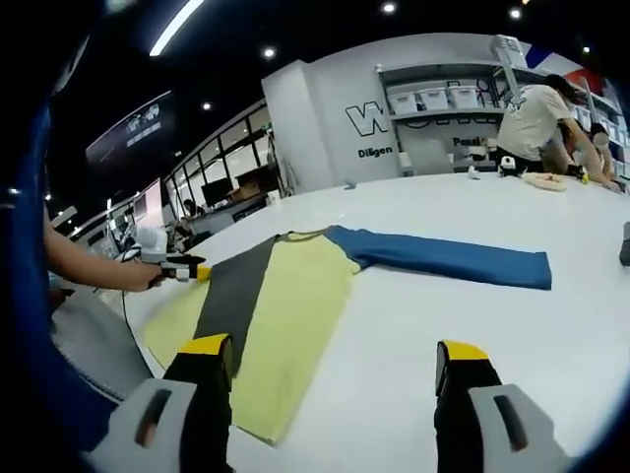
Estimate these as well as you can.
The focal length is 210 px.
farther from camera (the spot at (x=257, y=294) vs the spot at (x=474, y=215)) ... the spot at (x=474, y=215)
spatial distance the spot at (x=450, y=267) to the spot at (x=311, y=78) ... 10.6 feet
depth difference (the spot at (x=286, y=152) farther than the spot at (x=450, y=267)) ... 8.3 feet
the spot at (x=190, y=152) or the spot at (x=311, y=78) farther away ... the spot at (x=190, y=152)
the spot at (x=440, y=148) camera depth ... 5.0 feet
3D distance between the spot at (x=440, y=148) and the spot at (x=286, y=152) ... 6.9 feet
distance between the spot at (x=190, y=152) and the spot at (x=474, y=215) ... 21.0 feet
